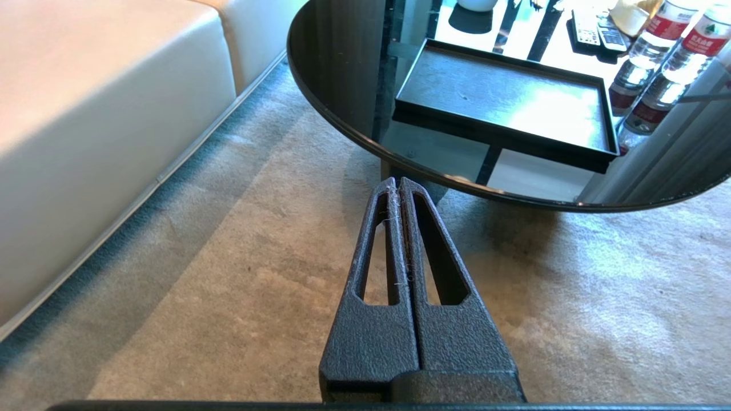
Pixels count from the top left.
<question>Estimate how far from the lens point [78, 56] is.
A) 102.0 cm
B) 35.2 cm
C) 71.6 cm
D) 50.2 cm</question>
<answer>C)</answer>
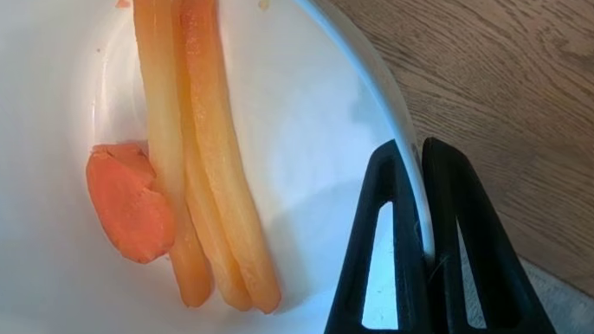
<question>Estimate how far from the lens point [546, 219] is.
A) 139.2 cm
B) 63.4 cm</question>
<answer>B)</answer>
